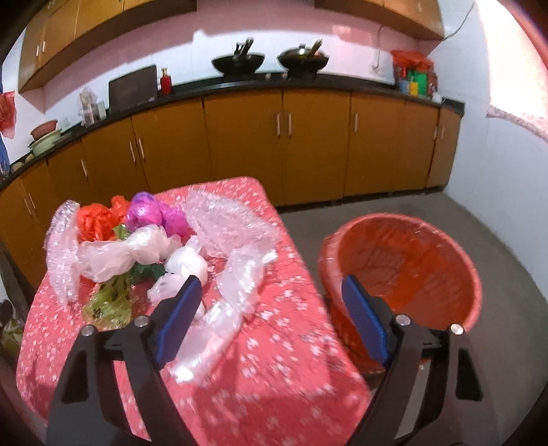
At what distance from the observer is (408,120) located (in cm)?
101.8

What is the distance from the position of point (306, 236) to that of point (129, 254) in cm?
97.7

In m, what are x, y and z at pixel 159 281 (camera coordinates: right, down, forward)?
(-0.116, 0.059, 0.186)

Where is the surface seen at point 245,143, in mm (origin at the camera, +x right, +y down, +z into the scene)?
(-139, -393, 980)

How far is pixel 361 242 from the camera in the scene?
1.236ft

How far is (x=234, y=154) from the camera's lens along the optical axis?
1000 millimetres

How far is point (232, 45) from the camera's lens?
3.458 feet

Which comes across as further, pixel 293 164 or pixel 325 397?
pixel 293 164

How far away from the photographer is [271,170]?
3.574 ft

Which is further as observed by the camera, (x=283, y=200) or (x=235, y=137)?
(x=283, y=200)

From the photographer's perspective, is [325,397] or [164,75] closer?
[325,397]

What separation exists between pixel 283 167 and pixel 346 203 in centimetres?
51.9

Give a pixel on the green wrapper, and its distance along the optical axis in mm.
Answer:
[109, 302], 191 mm

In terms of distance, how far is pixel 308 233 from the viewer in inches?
43.96

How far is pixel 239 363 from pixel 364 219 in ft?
1.015

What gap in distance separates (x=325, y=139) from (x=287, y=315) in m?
1.023

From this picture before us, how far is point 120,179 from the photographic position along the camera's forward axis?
3.016 feet

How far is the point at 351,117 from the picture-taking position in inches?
38.62
